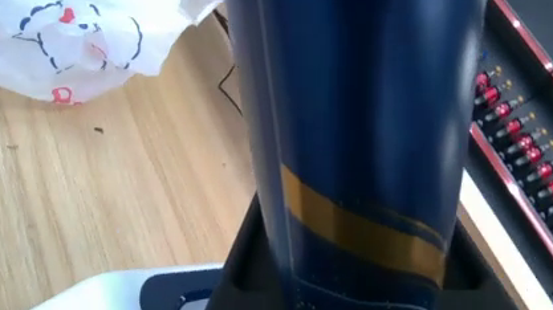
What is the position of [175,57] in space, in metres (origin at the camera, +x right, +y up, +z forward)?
(-0.100, 0.097, 0.450)

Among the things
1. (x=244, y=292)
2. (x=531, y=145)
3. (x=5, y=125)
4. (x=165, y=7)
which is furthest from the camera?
(x=531, y=145)

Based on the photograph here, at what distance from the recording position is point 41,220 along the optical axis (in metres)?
0.204

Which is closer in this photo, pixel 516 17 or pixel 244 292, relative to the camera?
pixel 244 292

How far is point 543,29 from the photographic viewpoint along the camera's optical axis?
5.738 feet

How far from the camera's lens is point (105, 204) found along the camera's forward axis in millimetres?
243

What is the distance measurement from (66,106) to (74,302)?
0.169 m

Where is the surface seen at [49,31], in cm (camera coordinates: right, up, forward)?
(-10.7, 5.9, 21.7)

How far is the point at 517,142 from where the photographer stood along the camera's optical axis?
163.3cm

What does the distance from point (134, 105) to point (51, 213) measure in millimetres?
137

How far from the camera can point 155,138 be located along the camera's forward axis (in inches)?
12.91

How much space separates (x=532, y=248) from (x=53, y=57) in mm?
1873

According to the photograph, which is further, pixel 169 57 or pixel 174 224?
pixel 169 57

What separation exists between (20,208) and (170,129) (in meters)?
0.165

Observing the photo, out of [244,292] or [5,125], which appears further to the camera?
[5,125]

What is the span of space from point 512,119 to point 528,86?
0.174m

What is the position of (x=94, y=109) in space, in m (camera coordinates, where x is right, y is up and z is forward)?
(-0.116, 0.029, 0.288)

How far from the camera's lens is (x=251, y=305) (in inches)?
2.92

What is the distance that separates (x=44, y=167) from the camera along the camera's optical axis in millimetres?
224

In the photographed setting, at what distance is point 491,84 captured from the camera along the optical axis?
173.0cm

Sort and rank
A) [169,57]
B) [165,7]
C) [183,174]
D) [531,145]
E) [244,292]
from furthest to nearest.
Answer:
[531,145]
[169,57]
[183,174]
[165,7]
[244,292]

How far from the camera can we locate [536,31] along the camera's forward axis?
175.1 cm

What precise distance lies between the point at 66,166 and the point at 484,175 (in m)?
1.863
